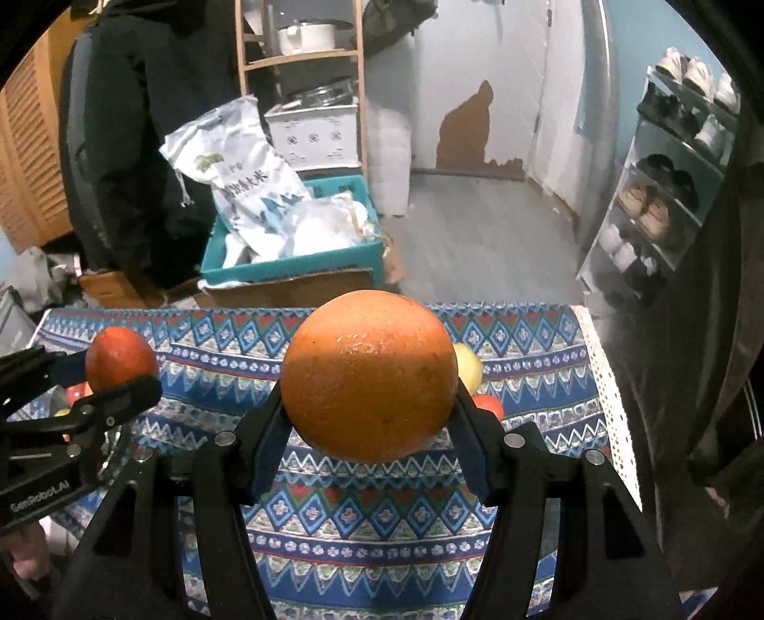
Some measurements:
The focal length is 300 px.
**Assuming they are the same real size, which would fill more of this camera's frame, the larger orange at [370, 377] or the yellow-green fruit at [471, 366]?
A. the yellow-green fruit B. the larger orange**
B.

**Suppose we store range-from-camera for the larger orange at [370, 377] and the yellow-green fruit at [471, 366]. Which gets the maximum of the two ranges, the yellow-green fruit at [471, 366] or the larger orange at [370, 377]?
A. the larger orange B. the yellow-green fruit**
B.

